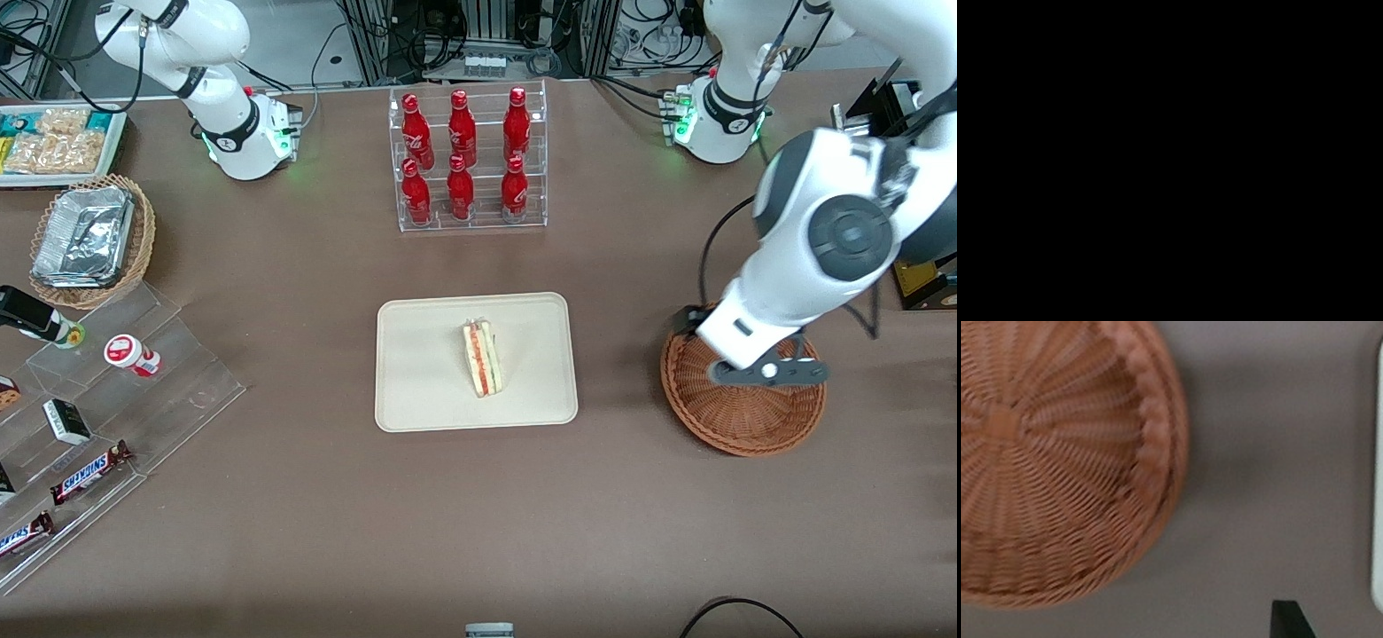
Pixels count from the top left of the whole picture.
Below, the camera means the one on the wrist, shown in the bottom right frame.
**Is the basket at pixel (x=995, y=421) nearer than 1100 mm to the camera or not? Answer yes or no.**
Yes.

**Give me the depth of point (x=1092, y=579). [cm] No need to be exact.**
Approximately 43 cm.

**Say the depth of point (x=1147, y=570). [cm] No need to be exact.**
Approximately 49 cm.

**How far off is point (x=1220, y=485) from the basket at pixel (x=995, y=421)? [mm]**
Approximately 194 mm.

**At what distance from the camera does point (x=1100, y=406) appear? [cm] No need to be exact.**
Approximately 42 cm.

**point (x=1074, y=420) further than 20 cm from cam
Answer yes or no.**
Yes.

